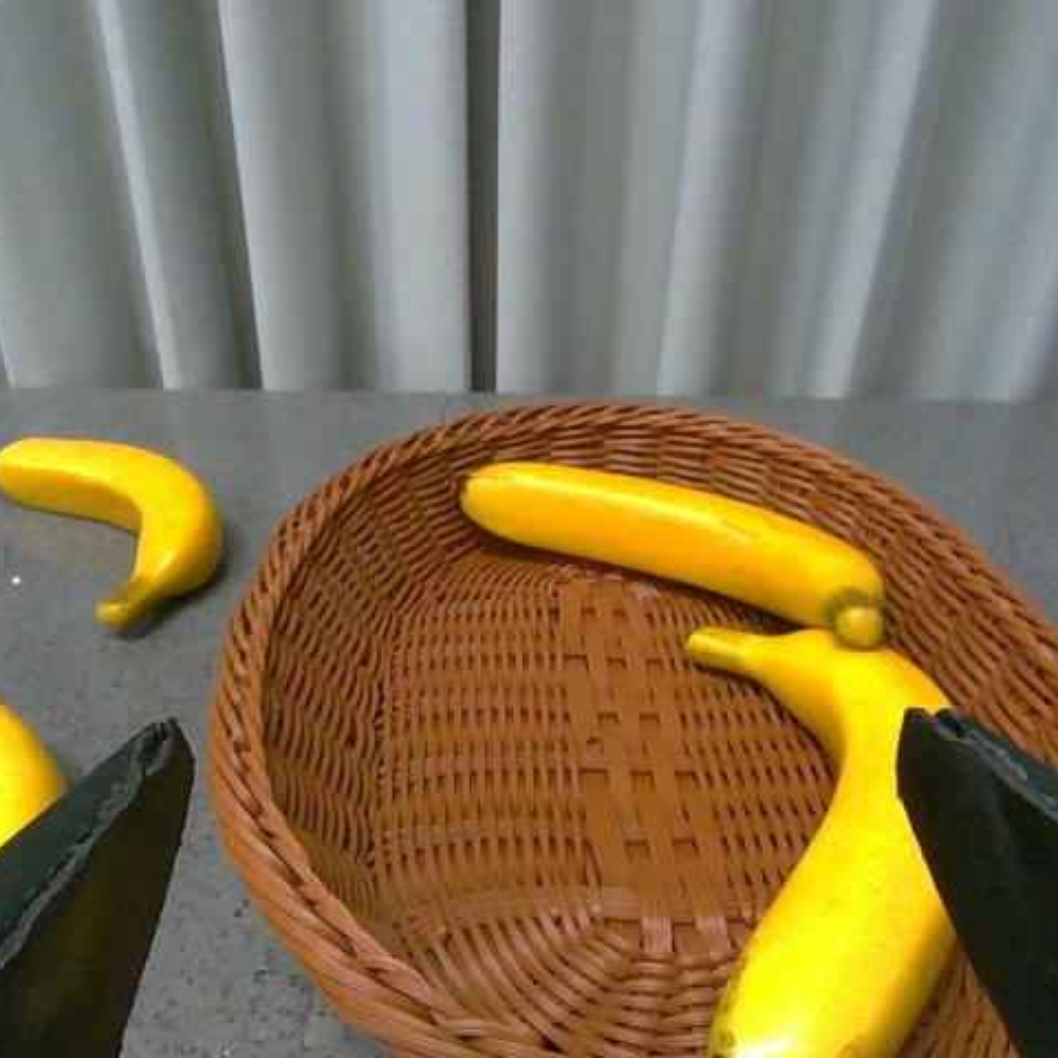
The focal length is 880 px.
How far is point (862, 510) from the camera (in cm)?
35.9
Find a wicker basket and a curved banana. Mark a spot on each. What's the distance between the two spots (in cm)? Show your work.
Wicker basket: at (516, 827), depth ≈ 27.9 cm
Curved banana: at (737, 549), depth ≈ 35.3 cm
Gap in the image plane ≈ 12.9 cm
Depth gap = 35.3 - 27.9 = 7.4 cm
Total distance = √(gap in the image plane² + depth gap²) = √(12.9² + 7.4²) = 14.9 cm
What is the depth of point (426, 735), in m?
0.314
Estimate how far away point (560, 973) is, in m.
0.235
